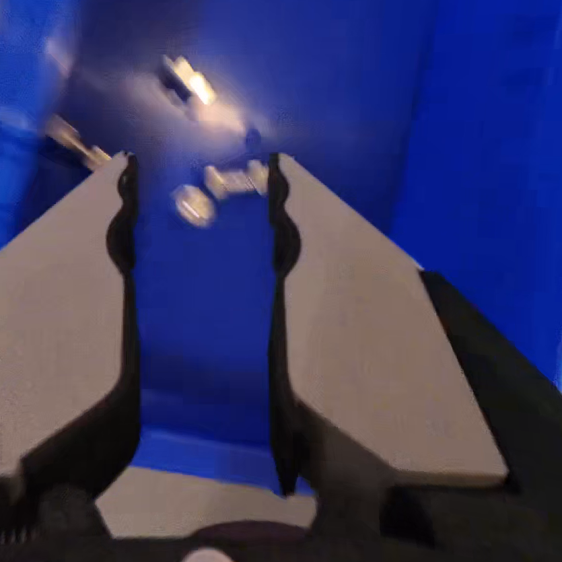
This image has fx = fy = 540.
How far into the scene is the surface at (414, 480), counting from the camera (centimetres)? 6.9 centimetres
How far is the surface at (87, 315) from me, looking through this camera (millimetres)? 82 millimetres
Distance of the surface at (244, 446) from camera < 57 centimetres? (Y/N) Y
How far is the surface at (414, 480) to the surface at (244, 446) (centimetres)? 17.3 centimetres
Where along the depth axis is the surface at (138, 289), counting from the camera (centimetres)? 25.2 centimetres
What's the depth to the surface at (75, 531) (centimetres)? 5.8 centimetres
